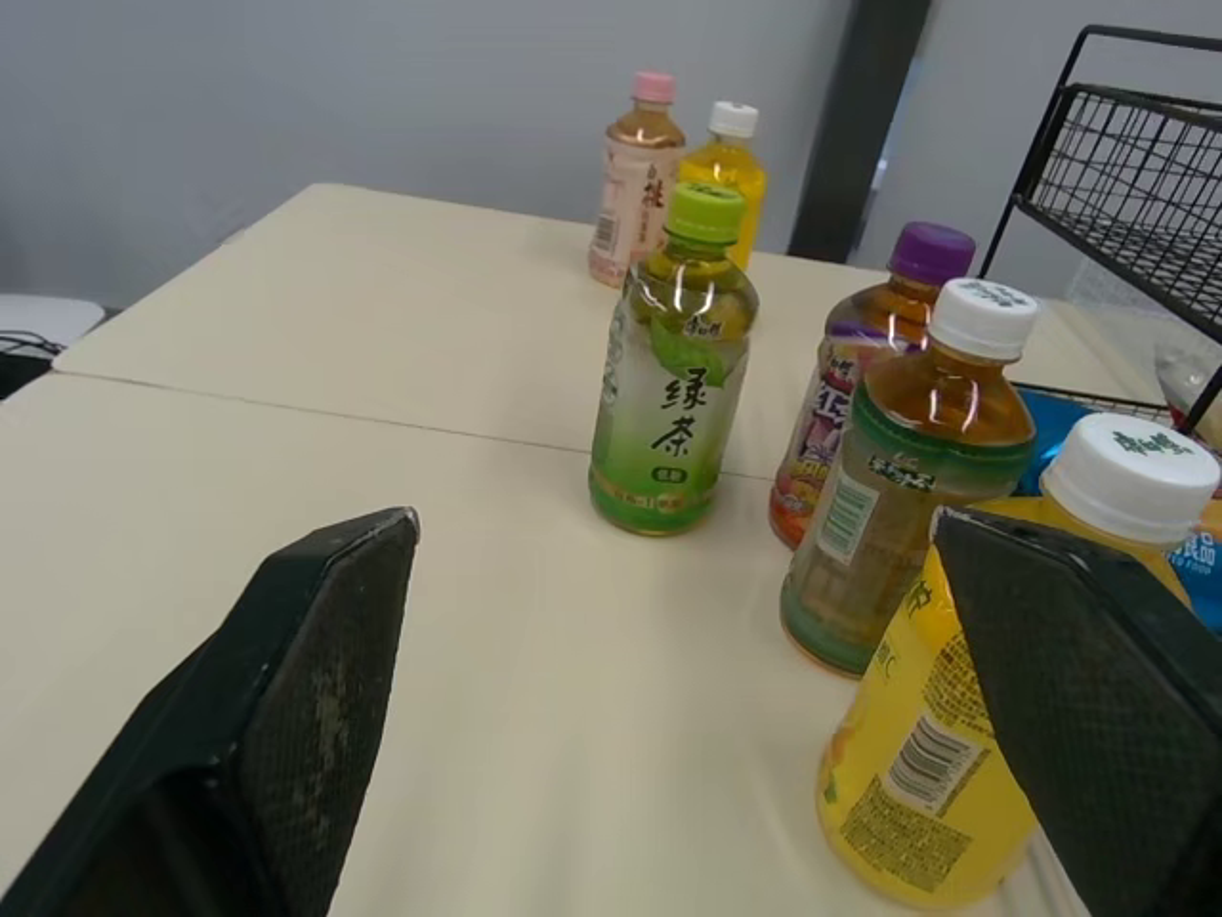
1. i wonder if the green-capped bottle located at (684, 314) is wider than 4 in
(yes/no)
No.
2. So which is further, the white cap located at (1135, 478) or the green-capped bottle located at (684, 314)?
green-capped bottle
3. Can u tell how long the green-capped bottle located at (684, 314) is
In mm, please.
158
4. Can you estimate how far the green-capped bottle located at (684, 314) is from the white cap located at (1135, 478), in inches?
6.8
